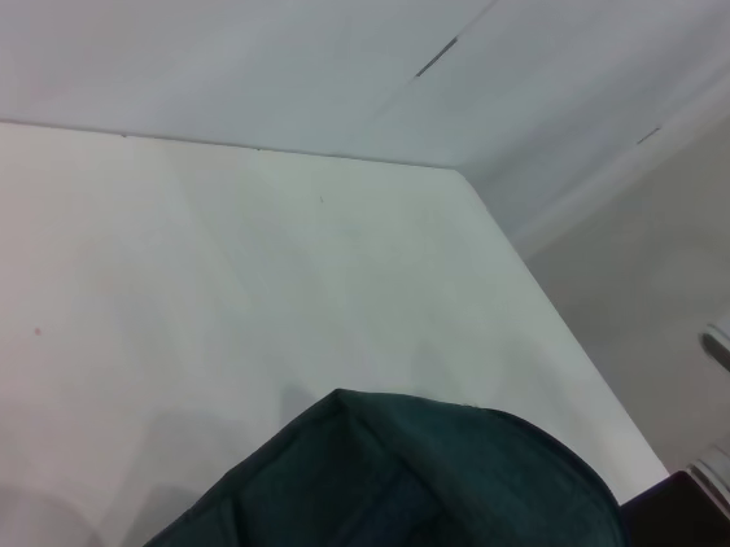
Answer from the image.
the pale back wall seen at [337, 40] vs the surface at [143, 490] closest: The surface at [143, 490]
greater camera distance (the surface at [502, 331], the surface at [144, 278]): The surface at [502, 331]
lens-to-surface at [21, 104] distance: 42.2 cm
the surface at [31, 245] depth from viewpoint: 39.6 cm
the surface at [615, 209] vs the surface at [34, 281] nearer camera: The surface at [34, 281]
